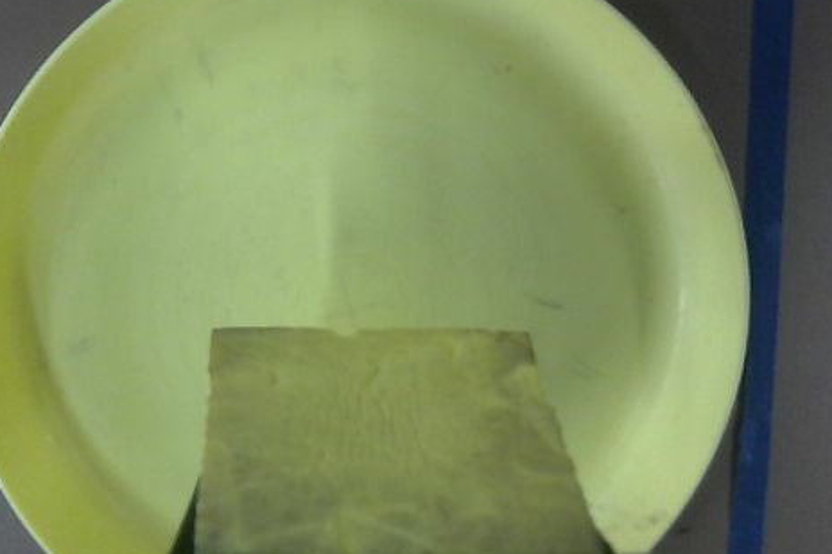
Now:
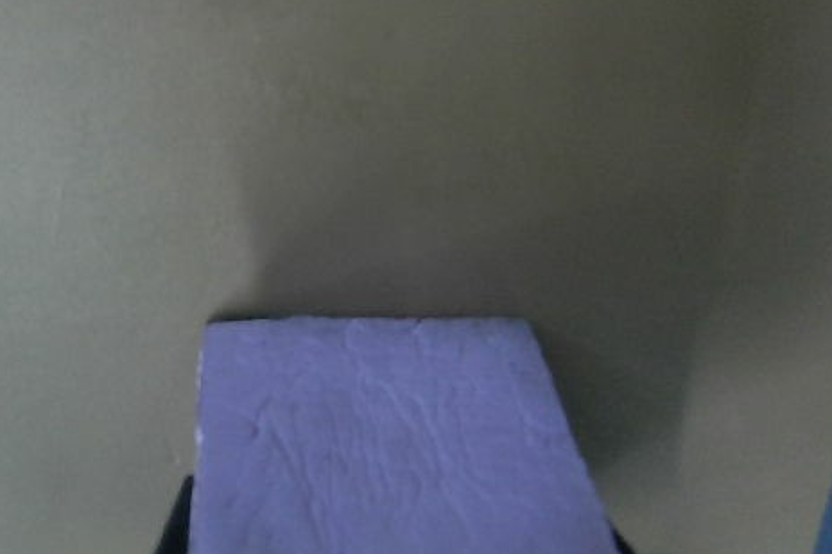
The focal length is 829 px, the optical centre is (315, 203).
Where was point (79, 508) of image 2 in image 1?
out of view
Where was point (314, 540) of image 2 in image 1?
moved
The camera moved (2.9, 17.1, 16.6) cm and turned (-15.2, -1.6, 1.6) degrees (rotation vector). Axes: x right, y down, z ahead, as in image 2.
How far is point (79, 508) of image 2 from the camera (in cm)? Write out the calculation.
In image 1: out of view, so can't triangulate
Depth by eye ~ 18.2 cm
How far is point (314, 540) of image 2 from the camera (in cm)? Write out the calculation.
In image 1: it moved, so can't triangulate
Depth by eye ~ 11.4 cm
